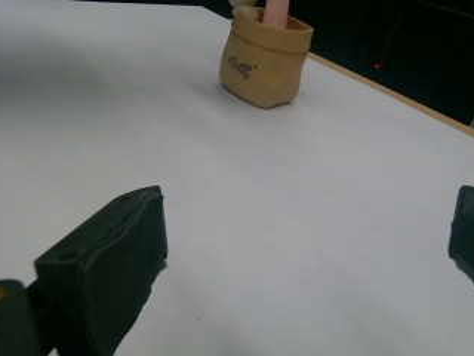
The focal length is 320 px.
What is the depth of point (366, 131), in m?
0.335
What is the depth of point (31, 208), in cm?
16.7
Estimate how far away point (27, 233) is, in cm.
15.5
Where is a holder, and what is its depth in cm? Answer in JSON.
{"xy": [264, 60], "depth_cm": 29.5}
